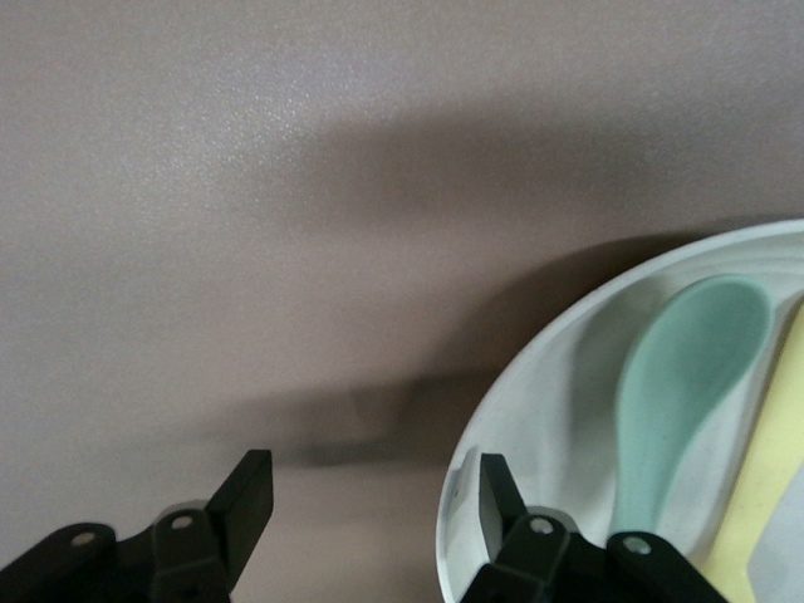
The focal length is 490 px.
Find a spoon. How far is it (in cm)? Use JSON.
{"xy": [699, 346], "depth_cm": 14.2}
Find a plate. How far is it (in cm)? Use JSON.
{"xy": [545, 415], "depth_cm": 15.7}
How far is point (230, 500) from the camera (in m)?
0.124
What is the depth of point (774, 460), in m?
0.161
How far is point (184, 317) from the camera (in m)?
0.157
